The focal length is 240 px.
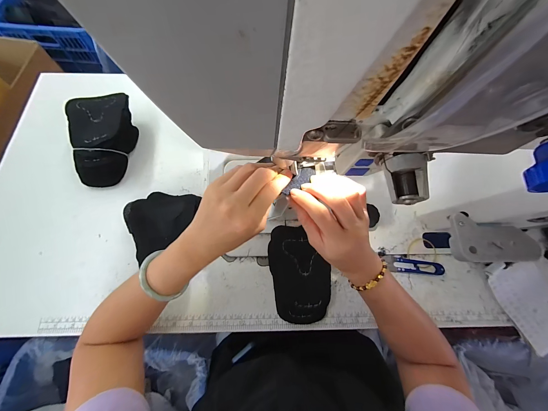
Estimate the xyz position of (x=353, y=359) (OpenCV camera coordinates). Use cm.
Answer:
(15.6, 30.2, 48.0)

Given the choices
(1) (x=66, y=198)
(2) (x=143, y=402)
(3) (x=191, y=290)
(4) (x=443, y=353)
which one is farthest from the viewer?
(1) (x=66, y=198)

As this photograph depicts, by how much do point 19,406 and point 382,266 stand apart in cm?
75.3

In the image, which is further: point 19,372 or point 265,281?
point 19,372

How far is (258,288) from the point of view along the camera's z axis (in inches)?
15.83

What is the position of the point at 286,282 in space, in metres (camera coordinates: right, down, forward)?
(0.020, 0.127, 0.400)

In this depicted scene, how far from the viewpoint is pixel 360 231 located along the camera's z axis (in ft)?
0.798

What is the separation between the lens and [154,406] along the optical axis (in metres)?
0.617

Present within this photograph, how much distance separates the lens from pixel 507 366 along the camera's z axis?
0.610 metres

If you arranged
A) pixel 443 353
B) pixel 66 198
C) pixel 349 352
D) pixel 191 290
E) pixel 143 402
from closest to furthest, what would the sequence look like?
pixel 143 402, pixel 443 353, pixel 191 290, pixel 66 198, pixel 349 352

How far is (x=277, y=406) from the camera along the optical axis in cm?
24.2

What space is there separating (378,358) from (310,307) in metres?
0.200

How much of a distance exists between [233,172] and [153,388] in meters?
0.779

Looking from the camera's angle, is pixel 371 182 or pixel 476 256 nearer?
pixel 476 256

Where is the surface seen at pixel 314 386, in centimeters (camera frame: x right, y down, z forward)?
(4.6, 20.6, 27.8)

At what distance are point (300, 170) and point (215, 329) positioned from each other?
0.938 feet

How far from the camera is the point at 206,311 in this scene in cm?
39.0

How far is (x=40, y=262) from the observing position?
403 millimetres

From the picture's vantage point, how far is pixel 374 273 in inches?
11.60

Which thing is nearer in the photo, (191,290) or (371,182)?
(191,290)

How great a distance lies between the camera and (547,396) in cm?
64.0

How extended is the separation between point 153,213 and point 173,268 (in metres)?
0.203

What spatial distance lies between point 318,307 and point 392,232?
190mm
